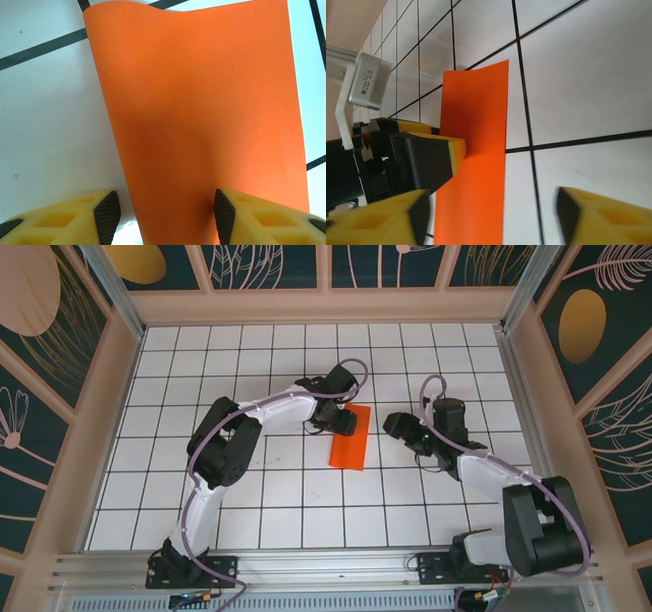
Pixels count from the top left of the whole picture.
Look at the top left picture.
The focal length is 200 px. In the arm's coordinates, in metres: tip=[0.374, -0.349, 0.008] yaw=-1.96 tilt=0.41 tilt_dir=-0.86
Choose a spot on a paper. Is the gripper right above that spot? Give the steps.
Paper: at (203, 102)
Going straight down, the gripper lands at: (165, 197)
Error right in the image ≈ 0.017 m
Error up in the image ≈ 0.044 m
Image right, in the arm's axes = (cos(yaw), sin(yaw)) = (cos(-1.96), sin(-1.96)) = (-0.379, -0.925)
Image up, in the arm's axes = (-sin(yaw), cos(yaw)) = (0.925, -0.379)
Move = error right · image right + error up · image up = 0.017 · (-0.379, -0.925) + 0.044 · (0.925, -0.379) = (0.034, -0.032) m
Target = tip + move = (0.374, -0.349) + (0.034, -0.032) = (0.408, -0.381) m
Length of the move = √(0.034² + (-0.032)²) = 0.047 m
Lined up (within 0.02 m)? 0.047 ≥ 0.02, so no
